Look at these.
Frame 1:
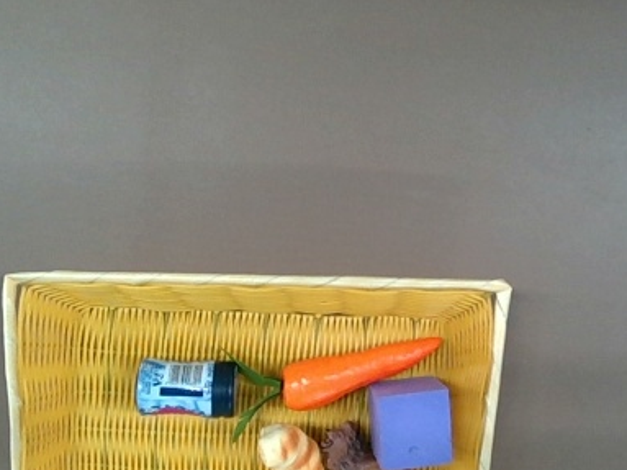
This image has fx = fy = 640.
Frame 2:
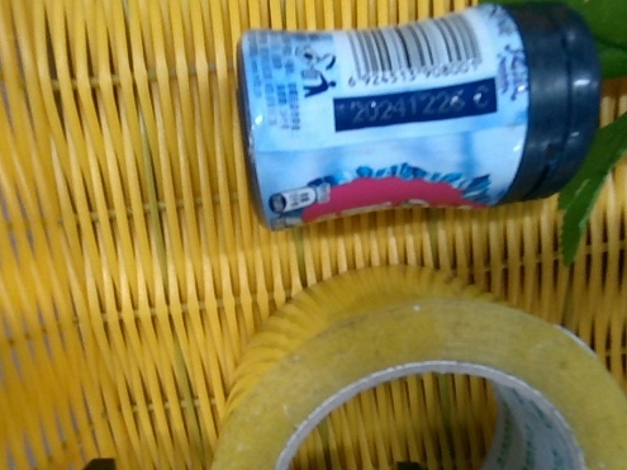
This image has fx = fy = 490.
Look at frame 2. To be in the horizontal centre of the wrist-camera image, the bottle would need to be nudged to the left.
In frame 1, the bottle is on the left.
